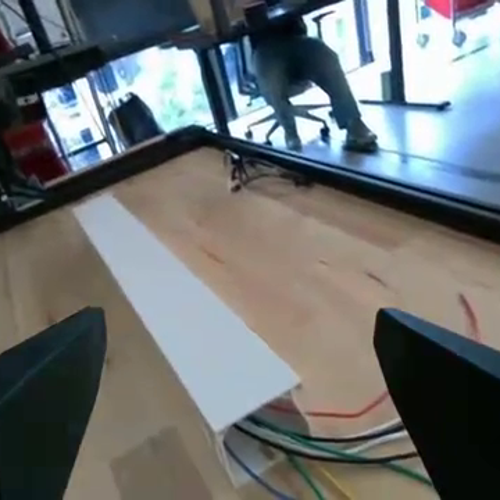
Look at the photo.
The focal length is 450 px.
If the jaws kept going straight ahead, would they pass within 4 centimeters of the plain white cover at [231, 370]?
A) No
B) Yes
A
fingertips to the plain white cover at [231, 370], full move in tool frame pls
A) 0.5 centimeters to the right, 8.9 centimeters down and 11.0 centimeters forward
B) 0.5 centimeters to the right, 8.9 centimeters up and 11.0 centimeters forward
A
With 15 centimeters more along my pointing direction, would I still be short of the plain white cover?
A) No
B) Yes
A
